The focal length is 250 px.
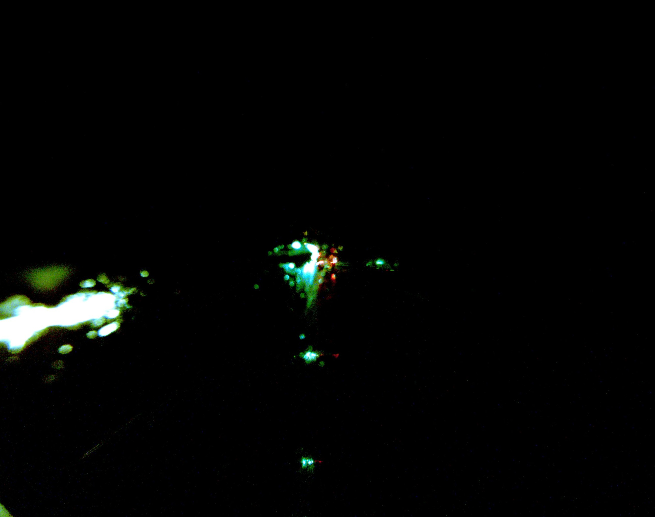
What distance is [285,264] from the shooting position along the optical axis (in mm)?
52541

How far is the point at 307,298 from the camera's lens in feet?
31.7

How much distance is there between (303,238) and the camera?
174 feet

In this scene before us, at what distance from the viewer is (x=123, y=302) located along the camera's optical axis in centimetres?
338

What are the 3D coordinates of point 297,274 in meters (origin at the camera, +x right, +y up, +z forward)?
(-7.50, -3.69, 52.68)

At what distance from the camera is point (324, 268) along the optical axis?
24.4m

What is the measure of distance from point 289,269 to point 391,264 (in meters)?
30.9

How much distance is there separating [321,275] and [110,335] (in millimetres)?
21515

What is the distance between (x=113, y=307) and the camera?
3320 millimetres

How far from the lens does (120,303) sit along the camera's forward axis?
11.1 feet

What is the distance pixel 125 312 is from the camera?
3.24 meters

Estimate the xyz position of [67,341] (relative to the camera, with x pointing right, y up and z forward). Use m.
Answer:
(-3.21, -1.02, 2.97)

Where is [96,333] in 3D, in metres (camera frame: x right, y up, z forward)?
(-2.86, -0.91, 2.98)

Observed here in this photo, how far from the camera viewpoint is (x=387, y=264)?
1016 inches
